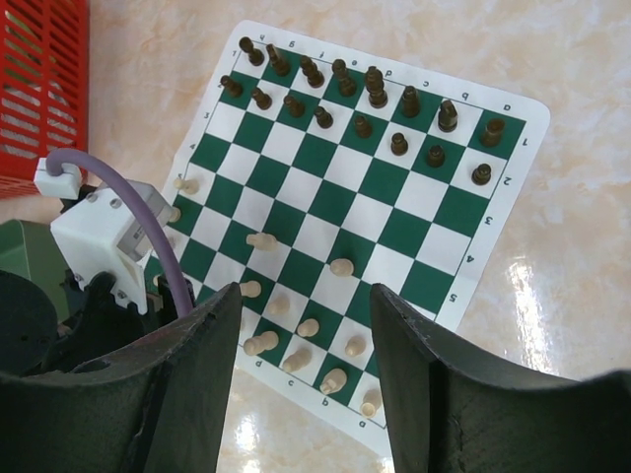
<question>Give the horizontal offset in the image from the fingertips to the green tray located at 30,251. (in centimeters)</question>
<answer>29.8 centimeters to the left</answer>
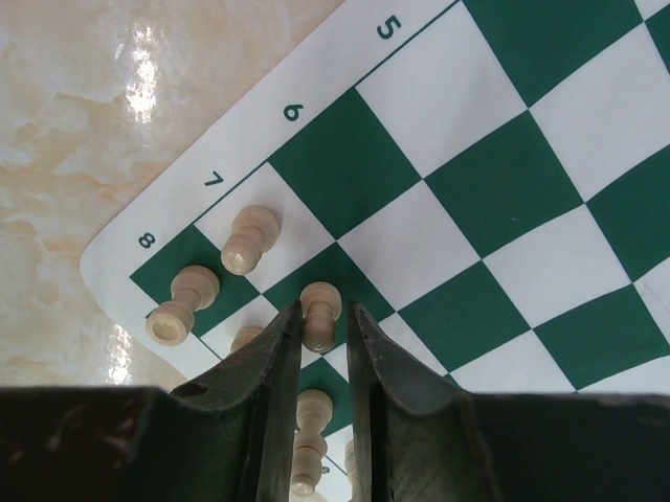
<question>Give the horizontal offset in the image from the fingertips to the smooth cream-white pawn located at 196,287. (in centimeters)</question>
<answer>4.7 centimeters to the left</answer>
